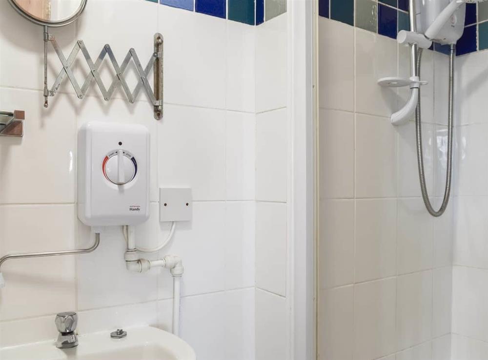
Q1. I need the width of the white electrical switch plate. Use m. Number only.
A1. 0.09

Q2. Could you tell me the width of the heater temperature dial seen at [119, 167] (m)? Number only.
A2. 0.09

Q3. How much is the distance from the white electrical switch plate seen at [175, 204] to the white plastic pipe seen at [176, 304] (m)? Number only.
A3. 0.26

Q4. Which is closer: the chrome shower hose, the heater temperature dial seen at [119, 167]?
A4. heater temperature dial

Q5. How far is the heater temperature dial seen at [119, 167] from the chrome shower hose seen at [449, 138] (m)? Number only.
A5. 0.92

